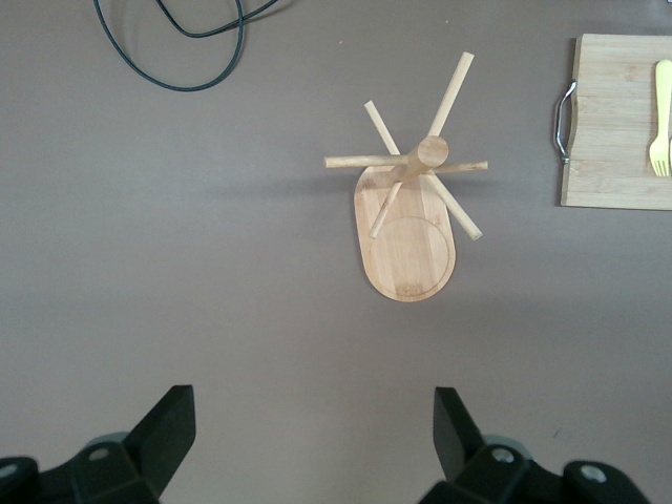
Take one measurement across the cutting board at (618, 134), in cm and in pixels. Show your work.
Actual size ≈ 23.7 cm
Opposite edges: (616, 207), (621, 36)
Size in the image = sqrt((621 - 616)^2 + (207 - 36)^2) = 171 px
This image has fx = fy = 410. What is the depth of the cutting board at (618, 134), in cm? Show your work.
Distance = focal length * actual size / size in the image = 410 * 23.7 / 171 = 56.8 cm
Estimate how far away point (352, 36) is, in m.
0.587
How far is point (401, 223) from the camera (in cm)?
60.3
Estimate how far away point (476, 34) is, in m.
0.582
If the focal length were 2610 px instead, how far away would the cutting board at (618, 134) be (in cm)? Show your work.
Distance = focal length * actual size / size in the image = 2610 * 23.7 / 171 = 361.7 cm
